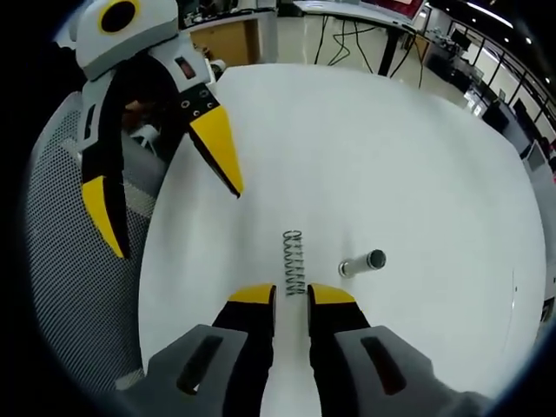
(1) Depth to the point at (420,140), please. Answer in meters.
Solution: I'd say 0.211 metres.
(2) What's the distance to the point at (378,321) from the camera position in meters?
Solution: I'd estimate 0.120 metres.
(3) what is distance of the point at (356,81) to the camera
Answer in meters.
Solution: That's 0.278 metres.
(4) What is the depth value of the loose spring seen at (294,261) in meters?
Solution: I'd estimate 0.145 metres.
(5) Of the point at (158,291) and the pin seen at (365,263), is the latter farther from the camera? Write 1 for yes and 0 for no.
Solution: 0
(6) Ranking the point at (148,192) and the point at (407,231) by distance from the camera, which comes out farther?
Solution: The point at (148,192) is further.
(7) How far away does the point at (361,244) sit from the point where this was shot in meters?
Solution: Looks like 0.151 metres.
